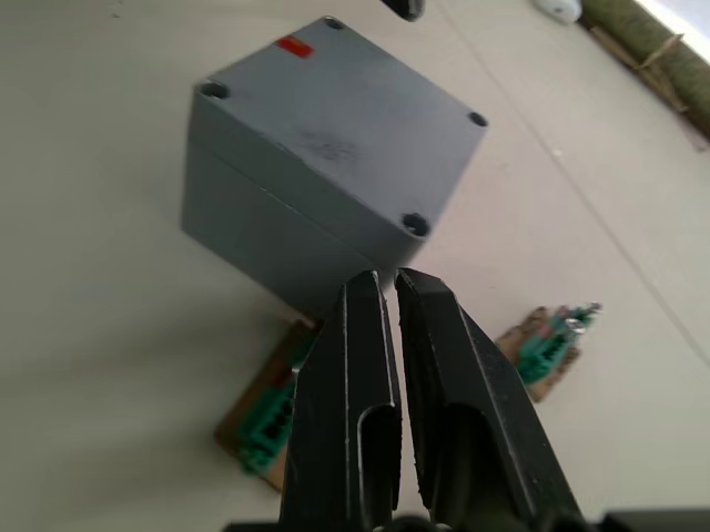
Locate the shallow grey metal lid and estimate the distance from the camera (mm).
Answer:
[344,116], 121 mm

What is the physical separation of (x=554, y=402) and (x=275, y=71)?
0.519 feet

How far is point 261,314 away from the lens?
0.143 m

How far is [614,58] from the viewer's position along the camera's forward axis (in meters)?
0.495

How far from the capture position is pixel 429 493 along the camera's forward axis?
0.221 feet

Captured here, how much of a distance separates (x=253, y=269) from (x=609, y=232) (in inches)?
9.69

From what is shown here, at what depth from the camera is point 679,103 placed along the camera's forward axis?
18.70 inches

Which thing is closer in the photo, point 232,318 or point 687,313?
point 232,318

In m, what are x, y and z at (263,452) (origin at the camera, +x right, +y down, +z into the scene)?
(-0.023, 0.050, 0.113)

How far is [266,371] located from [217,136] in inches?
2.75

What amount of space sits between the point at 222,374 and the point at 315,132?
7.3 centimetres

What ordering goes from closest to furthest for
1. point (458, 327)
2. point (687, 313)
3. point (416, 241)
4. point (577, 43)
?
1. point (458, 327)
2. point (416, 241)
3. point (687, 313)
4. point (577, 43)

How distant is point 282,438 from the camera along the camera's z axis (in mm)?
116

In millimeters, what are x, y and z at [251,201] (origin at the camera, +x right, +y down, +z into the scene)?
(-28, -17, 119)

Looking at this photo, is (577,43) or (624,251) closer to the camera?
(624,251)

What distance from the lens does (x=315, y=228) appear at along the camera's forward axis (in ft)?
0.379

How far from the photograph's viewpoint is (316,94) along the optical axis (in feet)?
0.403

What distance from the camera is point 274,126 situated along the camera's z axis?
10.7 cm
